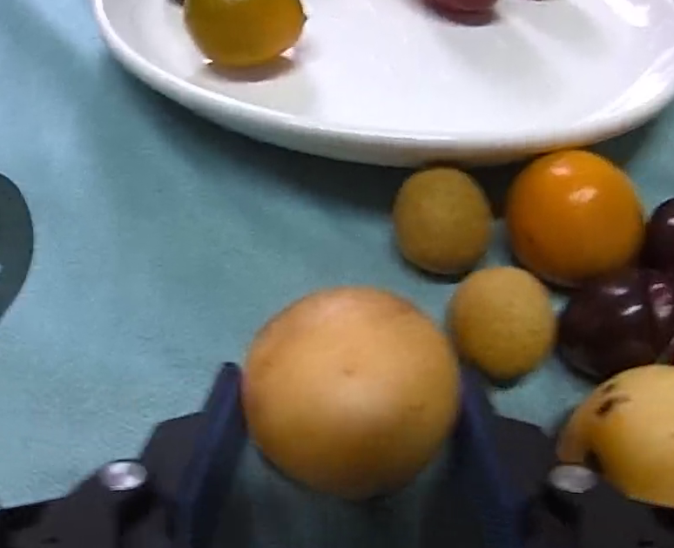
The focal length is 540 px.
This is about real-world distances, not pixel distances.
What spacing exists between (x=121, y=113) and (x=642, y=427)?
185 millimetres

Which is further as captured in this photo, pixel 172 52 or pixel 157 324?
pixel 172 52

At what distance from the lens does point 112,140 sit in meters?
0.170

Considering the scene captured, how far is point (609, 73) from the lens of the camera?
186 millimetres

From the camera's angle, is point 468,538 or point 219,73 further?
point 219,73

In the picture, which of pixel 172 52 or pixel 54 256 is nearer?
pixel 54 256

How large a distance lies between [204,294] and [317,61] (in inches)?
3.95

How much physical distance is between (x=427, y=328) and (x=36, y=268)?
11.4cm

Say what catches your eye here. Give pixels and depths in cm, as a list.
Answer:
- round tan-yellow fruit [351, 392]: 9.6 cm
- glossy white oval plate [434, 96]: 17.8 cm

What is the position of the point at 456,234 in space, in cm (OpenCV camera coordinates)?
(3.0, -1.0, 13.1)

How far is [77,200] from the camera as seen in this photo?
0.511 feet

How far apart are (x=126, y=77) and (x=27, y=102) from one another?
4.5 centimetres

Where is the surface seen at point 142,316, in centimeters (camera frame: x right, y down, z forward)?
(-5.1, 1.2, 13.5)

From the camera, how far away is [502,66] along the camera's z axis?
19.0 cm

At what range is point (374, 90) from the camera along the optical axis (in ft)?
0.585

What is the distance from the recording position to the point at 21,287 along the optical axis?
0.138 m

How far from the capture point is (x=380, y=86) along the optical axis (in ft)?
0.590

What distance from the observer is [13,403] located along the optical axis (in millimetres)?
119
